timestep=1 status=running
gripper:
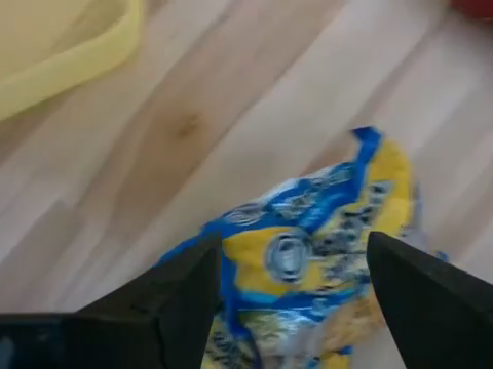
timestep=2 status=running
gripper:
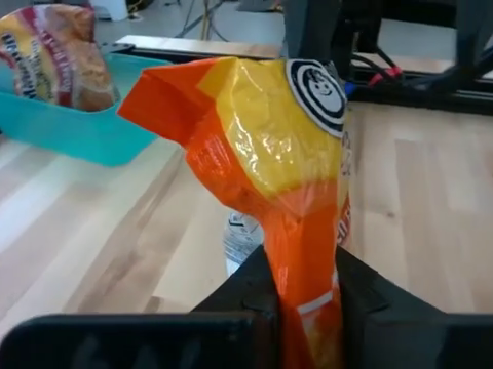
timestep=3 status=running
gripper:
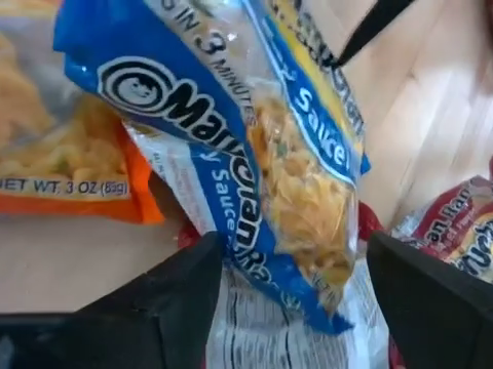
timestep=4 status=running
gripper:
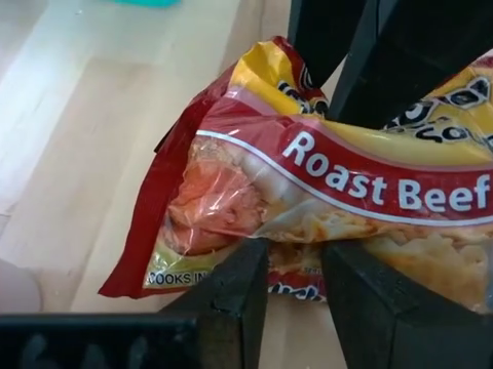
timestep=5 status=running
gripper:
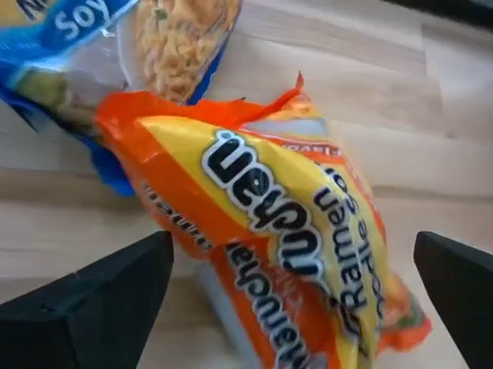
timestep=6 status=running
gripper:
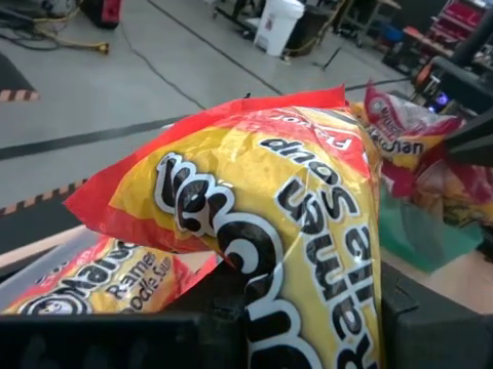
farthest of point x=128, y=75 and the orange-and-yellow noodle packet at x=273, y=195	Point x=128, y=75.
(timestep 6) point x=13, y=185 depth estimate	125.9 centimeters.
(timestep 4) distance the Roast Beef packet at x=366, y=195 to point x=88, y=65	18.1 centimeters.
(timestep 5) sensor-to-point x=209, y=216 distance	10.2 centimeters.
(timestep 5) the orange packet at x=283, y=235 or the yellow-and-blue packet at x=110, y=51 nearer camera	The orange packet.
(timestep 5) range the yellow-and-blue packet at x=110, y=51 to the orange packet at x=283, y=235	9.5 centimeters.
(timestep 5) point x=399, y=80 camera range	21.4 centimeters.
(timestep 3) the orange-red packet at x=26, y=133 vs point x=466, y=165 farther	Point x=466, y=165.
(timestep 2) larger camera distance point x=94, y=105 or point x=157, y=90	Point x=94, y=105.
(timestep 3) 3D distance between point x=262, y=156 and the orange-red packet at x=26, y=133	6.0 centimeters.
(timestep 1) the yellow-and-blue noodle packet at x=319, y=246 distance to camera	13.1 centimeters.
